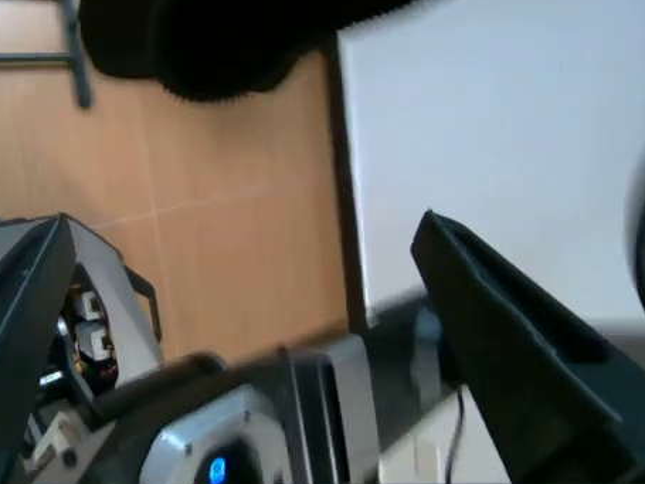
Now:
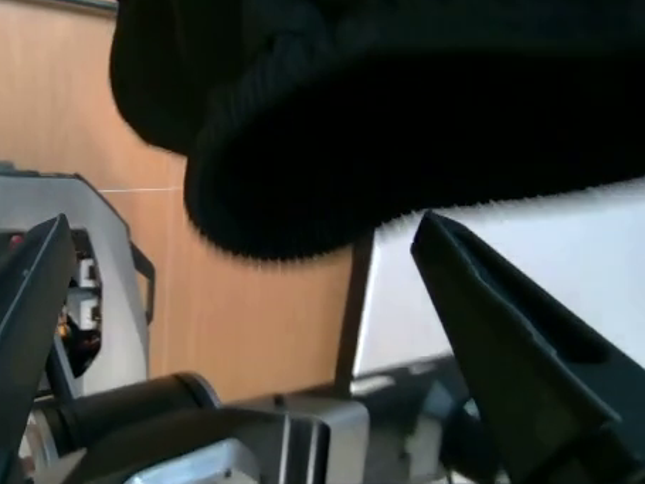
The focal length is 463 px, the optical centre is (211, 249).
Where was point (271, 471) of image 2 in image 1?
[289, 410]
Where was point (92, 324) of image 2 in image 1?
[106, 353]
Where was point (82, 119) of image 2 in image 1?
[55, 164]
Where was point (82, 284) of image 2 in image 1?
[88, 317]
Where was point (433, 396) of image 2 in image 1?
[422, 321]
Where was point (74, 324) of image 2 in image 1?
[88, 357]
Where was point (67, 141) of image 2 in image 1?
[45, 187]
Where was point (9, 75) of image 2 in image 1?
out of view
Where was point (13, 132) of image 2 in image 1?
out of view
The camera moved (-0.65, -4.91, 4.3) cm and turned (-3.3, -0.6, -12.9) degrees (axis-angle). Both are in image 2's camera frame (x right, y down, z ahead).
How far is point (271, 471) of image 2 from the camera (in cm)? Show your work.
Same point in image 1: (289, 410)
Lens distortion: small
Without the rotation = (289, 410) rotated by (3.3, 0.6, 12.9) degrees = (258, 395)
Disparity in y = 395 - 471 = -76 px
Pixels from centre = 395 - 249 = 146 px
Depth = (focal length * move down - pixels from centre * move ahead) / disparity = (463 * (-4.91) - 146 * 4.3) / (-76) = (-2273.33 - 627.8) / (-76) = -2901.13 / (-76) = 38.2 cm
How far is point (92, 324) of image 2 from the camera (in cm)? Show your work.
Same point in image 1: (106, 353)
Lens distortion: small
Without the rotation = (106, 353) rotated by (3.3, 0.6, 12.9) degrees = (95, 300)
Disparity in y = 300 - 324 = -24 px
Pixels from centre = 300 - 249 = 51 px
Depth = (focal length * move down - pixels from centre * move ahead) / disparity = (463 * (-4.91) - 51 * 4.3) / (-24) = (-2273.33 - 219.3) / (-24) = -2492.63 / (-24) = 103.9 cm
